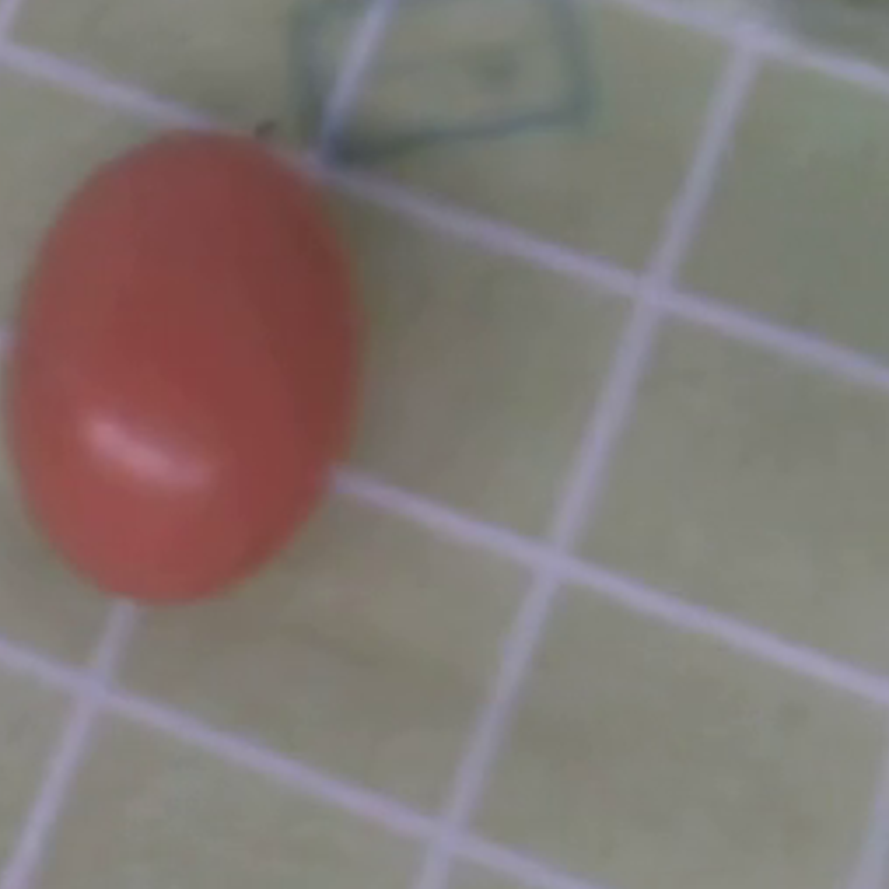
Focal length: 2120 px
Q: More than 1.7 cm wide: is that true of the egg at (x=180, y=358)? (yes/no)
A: yes
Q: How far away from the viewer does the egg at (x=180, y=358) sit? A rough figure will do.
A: approximately 24 cm
